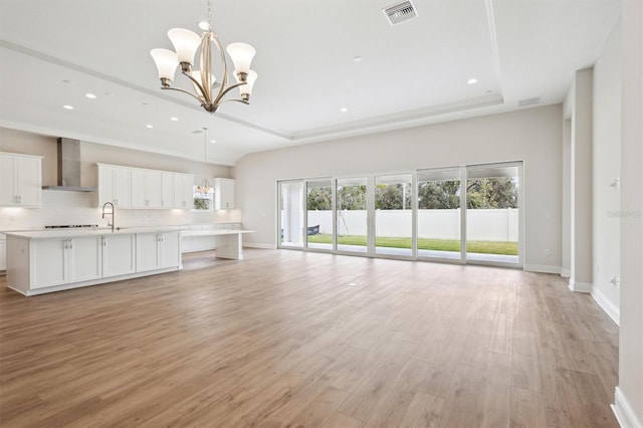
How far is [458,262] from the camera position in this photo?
670 cm

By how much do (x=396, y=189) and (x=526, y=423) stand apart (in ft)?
20.8

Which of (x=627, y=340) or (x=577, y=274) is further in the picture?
(x=577, y=274)

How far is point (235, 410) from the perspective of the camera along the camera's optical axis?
5.86 ft

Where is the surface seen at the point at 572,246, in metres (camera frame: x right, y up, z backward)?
(4.09, -0.53, -4.80)

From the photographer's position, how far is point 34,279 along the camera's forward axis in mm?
4266

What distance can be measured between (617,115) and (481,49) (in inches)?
69.0

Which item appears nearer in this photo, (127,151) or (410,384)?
(410,384)

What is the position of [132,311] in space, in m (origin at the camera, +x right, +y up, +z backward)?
(-2.31, -1.19, -3.59)

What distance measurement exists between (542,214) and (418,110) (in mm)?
3286

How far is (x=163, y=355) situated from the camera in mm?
2494

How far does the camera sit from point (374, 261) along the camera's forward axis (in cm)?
718

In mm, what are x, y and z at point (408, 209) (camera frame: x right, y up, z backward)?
(2216, 115, -7508)

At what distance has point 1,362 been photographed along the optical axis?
239cm

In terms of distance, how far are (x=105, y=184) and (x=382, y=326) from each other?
25.3 ft

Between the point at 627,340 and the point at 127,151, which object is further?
the point at 127,151

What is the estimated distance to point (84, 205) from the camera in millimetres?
7414

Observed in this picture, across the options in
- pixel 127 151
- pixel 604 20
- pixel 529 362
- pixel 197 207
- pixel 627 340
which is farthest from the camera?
pixel 197 207

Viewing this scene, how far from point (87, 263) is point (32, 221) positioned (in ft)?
10.7

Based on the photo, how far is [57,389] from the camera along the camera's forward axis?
2.01 m

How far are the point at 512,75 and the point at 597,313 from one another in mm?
3474

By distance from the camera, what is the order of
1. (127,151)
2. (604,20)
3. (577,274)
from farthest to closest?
(127,151), (577,274), (604,20)

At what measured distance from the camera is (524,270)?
595 centimetres
